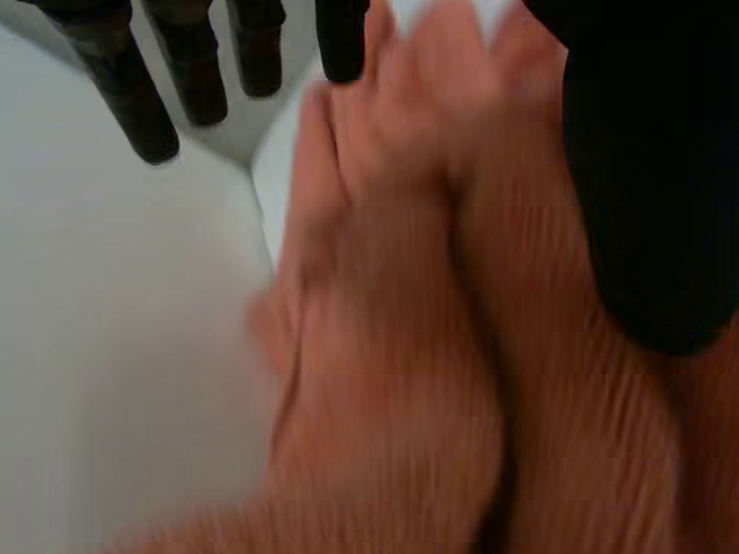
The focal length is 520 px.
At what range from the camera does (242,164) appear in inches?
22.66

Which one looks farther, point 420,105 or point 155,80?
point 155,80

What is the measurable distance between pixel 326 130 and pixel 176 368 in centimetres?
17.8

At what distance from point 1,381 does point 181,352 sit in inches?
3.98

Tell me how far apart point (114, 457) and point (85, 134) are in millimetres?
275

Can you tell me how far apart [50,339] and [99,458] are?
7.6 cm

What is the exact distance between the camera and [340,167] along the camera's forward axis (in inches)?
11.39

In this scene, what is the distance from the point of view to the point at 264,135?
0.57 meters

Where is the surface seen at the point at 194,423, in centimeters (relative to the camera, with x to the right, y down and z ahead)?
(-10.6, 8.9, 30.9)

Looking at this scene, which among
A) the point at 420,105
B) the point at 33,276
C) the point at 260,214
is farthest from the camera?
the point at 260,214

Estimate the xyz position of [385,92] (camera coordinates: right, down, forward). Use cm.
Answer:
(0.8, -9.5, 26.5)

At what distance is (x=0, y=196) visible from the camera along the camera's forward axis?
1.065 ft

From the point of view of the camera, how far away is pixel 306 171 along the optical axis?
1.014 ft

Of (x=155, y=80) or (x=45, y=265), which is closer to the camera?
(x=45, y=265)

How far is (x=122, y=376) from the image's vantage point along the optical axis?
0.980 ft

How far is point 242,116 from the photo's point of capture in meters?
0.55

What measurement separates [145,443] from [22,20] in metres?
0.42

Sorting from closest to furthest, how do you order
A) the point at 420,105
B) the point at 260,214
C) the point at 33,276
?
the point at 420,105 → the point at 33,276 → the point at 260,214

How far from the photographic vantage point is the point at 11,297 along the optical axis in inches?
11.31

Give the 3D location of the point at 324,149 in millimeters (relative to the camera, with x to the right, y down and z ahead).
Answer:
(-27, -77, 310)

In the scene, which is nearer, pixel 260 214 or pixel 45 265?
pixel 45 265

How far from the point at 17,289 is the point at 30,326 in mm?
27

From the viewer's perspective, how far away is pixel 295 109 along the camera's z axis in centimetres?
52.7
